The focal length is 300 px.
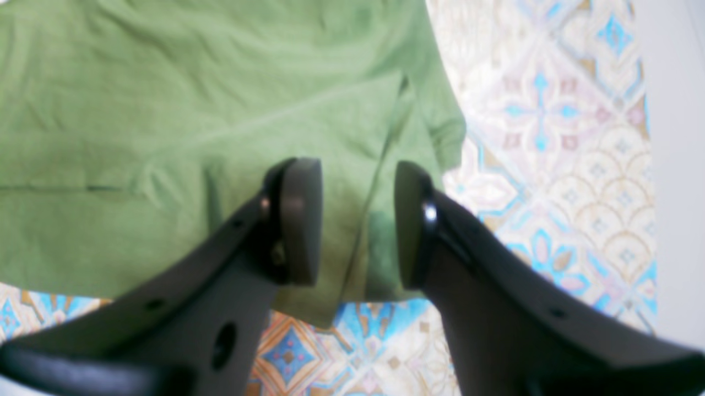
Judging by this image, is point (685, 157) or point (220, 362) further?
point (685, 157)

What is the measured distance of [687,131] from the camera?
0.229m

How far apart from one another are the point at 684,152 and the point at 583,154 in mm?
78

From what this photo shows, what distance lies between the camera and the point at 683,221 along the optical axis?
0.726ft

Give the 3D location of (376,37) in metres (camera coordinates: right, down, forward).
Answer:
(0.020, -0.134, 0.249)

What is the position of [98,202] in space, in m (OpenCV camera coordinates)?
(-0.201, 0.003, 0.237)

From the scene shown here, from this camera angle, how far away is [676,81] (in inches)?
9.18

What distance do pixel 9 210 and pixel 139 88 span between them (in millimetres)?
141

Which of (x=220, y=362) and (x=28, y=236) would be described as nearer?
(x=220, y=362)

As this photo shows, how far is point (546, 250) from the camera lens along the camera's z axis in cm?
22.3

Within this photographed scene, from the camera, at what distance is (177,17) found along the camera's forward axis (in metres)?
0.259

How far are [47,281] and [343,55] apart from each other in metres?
0.293

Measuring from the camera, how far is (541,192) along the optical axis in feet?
0.746

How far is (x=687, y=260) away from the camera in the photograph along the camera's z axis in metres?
0.218

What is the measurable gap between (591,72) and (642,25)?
2.40 inches

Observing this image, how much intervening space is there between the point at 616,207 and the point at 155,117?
0.369 m

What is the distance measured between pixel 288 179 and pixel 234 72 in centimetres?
20.5

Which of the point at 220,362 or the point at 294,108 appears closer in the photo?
the point at 220,362

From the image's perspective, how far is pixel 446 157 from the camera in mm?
229

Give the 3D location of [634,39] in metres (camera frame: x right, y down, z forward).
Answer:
(0.226, -0.128, 0.238)

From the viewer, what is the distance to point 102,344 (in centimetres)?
4.5
